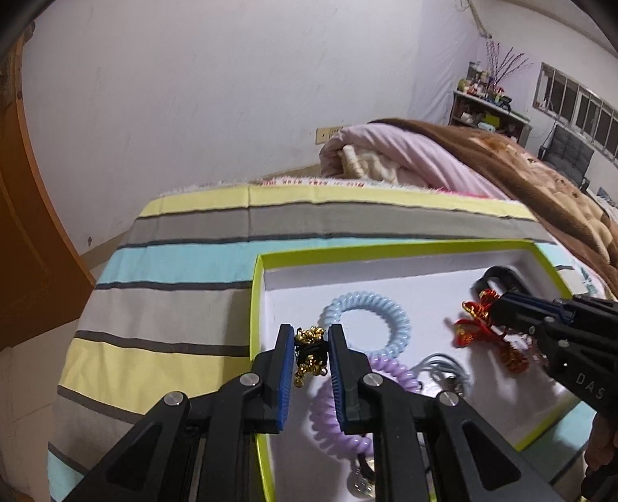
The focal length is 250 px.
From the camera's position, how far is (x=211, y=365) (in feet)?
0.425

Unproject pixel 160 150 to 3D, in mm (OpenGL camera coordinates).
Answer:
(-614, 425, -839)

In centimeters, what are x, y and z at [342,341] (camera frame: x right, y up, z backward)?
(1.5, -3.9, -10.2)

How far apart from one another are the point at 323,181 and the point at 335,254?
15.6 centimetres

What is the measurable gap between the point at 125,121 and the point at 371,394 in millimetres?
1098

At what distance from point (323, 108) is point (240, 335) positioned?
1.296m

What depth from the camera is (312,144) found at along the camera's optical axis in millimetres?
1266

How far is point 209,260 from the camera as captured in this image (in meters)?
0.194

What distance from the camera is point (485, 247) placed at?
18.3cm

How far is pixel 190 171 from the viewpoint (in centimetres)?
97.7

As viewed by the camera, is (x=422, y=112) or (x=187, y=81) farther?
(x=422, y=112)

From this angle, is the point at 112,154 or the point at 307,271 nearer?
the point at 307,271

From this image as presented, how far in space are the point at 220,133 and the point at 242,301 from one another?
1024mm

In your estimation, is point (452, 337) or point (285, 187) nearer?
point (452, 337)

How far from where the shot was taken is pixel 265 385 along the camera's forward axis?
7.5cm

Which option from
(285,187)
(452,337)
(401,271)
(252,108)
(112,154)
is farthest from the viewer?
(252,108)

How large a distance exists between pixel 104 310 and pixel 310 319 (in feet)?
0.551

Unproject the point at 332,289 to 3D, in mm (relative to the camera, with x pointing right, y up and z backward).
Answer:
(16, -27, -174)

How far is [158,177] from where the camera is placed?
2.961ft

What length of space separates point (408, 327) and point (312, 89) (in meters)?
1.250

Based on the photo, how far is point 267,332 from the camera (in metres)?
0.146

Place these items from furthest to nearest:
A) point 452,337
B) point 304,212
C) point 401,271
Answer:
point 304,212 → point 401,271 → point 452,337

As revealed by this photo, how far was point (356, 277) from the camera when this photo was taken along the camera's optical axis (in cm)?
17.7
